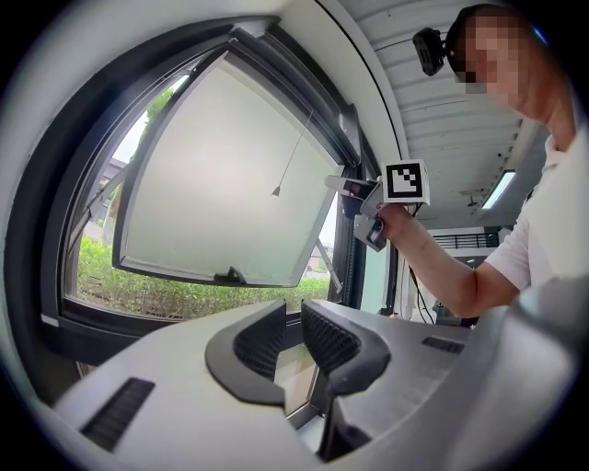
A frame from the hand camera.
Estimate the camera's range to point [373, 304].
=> I'd say 127.9 centimetres.
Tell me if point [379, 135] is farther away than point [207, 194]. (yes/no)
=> yes
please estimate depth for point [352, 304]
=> Depth: 55.6 centimetres.
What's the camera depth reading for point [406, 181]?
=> Roughly 16.2 centimetres.
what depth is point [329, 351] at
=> Its depth is about 6.9 centimetres.
